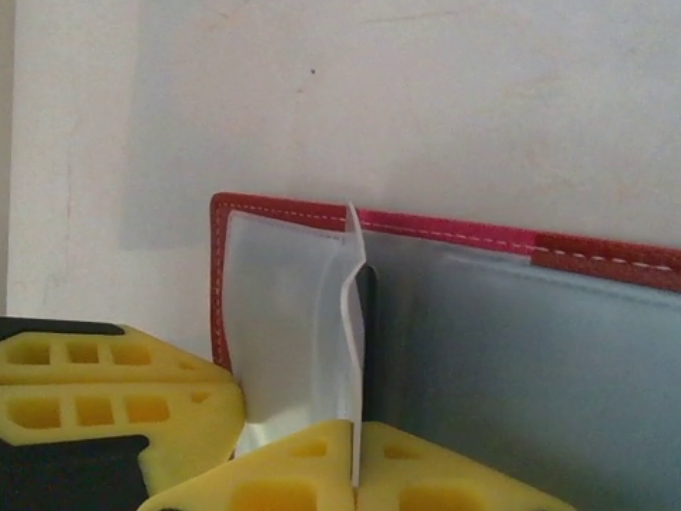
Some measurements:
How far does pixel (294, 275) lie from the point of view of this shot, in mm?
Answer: Around 145 mm
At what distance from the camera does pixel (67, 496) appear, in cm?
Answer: Around 11.2 cm
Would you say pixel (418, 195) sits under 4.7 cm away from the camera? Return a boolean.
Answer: False
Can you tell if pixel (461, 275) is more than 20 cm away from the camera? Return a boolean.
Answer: False
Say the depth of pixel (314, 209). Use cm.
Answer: Around 13.8 cm
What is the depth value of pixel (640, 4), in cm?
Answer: Around 7.8 cm
